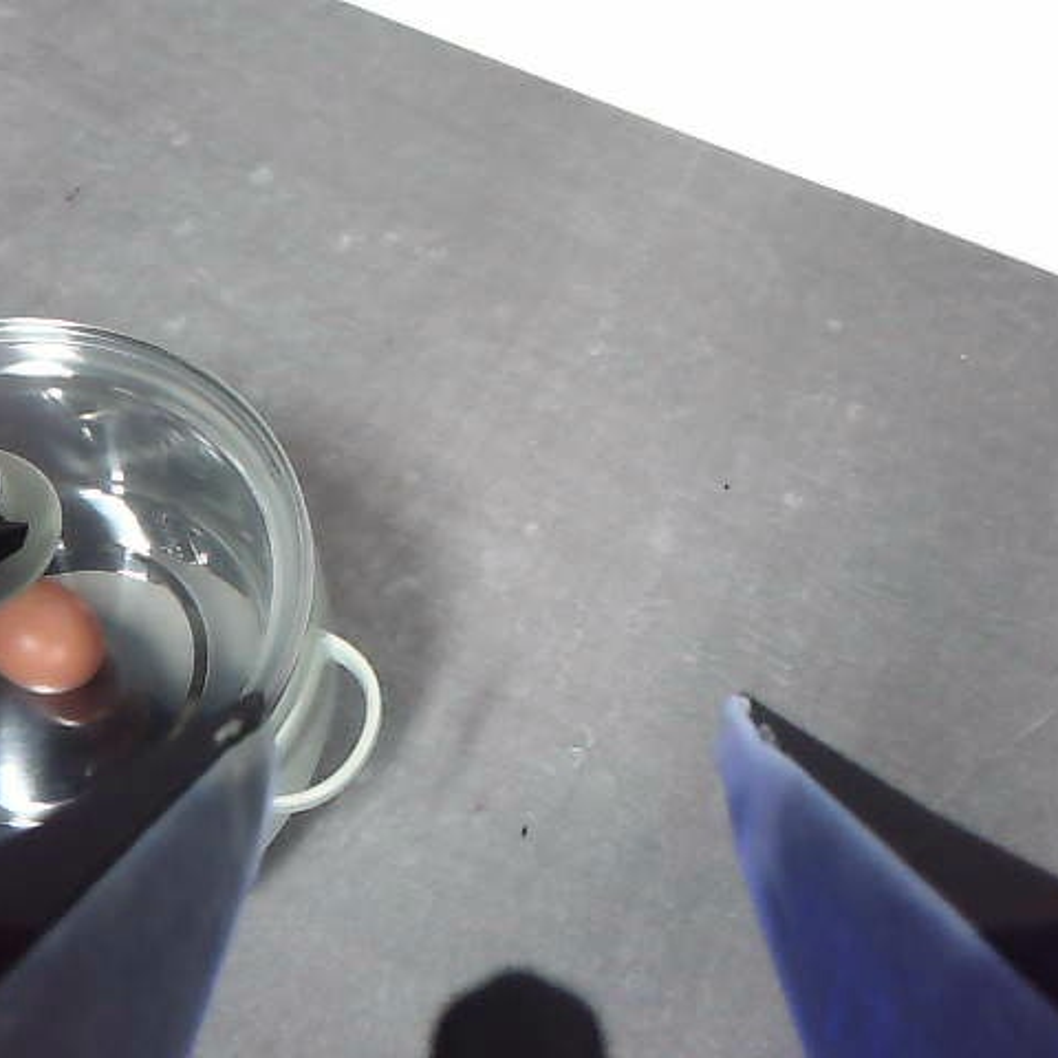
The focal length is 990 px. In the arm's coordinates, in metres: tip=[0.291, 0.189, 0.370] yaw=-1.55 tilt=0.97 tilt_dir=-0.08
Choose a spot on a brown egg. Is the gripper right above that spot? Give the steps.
Brown egg: pixel (40, 640)
Going straight down, the gripper lands at: (378, 1042)
Offset right in the picture ≈ -0.151 m
Offset up in the picture ≈ 0.134 m
Picture right, in the arm's axes = (cos(yaw), sin(yaw)) = (cos(-1.55), sin(-1.55)) = (0.021, -1.000)
Picture up, in the arm's axes = (-sin(yaw), cos(yaw)) = (1.000, 0.021)
Move = offset right · picture right + offset up · picture up = -0.151 · (0.021, -1.000) + 0.134 · (1.000, 0.021) = (0.131, 0.154) m
Target = tip + move = (0.291, 0.189) + (0.131, 0.154) = (0.422, 0.343) m
Length of the move = √(0.131² + 0.154²) = 0.202 m
Lined up (within 0.02 m)? 0.202 ≥ 0.02, so no
